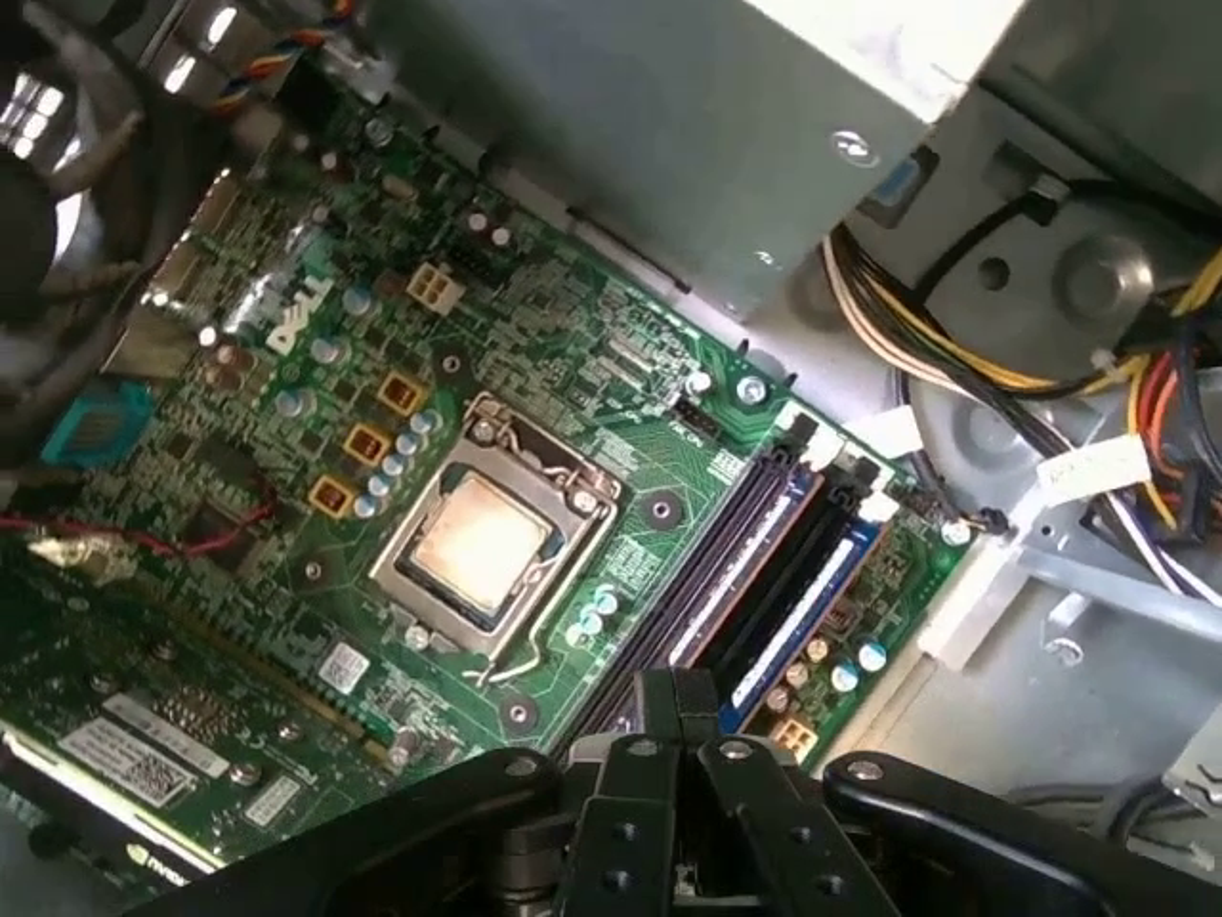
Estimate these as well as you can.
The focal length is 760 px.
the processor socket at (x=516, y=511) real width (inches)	2.0
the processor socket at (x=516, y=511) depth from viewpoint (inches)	8.6
